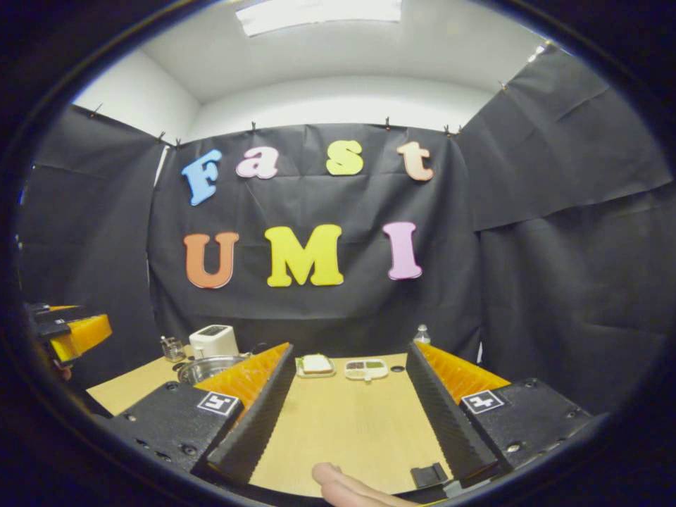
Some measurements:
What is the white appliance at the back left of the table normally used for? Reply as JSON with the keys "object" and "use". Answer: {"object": "toaster", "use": "toasting slices of bread"}
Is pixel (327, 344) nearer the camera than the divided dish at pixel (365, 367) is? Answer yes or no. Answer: no
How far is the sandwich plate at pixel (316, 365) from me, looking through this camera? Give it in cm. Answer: around 75.7 cm
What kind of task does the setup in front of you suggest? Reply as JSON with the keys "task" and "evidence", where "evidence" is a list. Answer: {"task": "food preparation, possibly making toast or a sandwich", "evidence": ["a toaster", "a plate of what looks like bread", "a divided dish of what looks like food", "a metal pot"]}
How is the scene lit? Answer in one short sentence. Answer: The scene is brightly lit from above by a ceiling light.
